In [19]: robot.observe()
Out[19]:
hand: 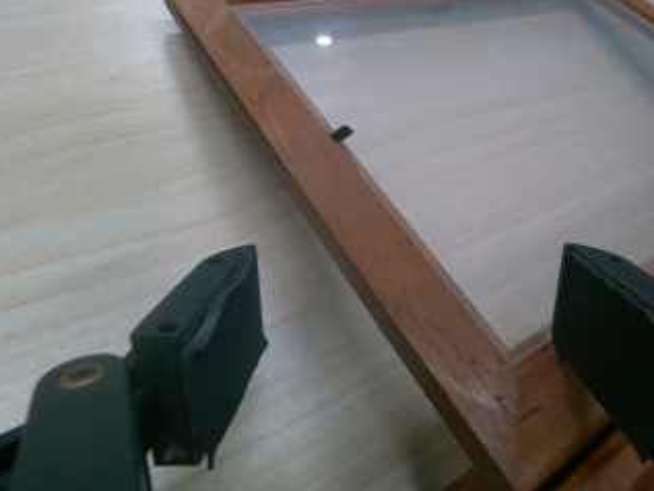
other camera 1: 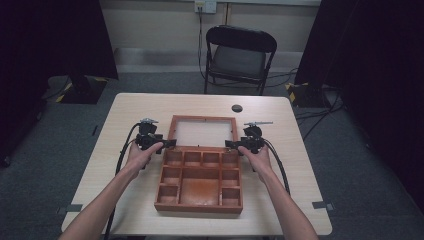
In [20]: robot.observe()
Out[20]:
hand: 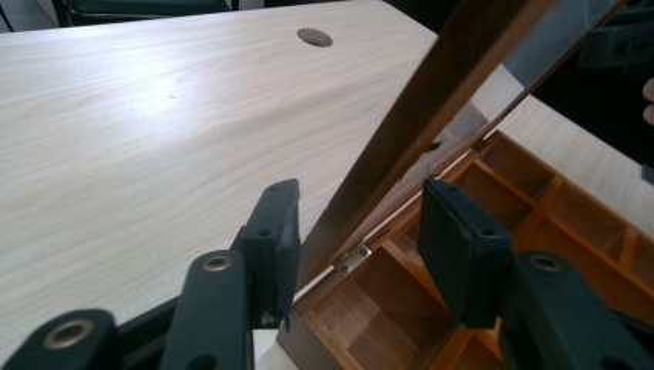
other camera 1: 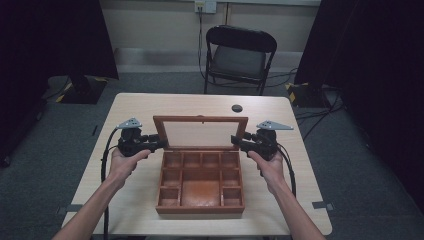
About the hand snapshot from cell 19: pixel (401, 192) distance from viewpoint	17 cm.
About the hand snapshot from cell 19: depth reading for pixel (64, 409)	6 cm.
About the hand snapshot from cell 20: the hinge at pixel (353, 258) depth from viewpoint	18 cm.
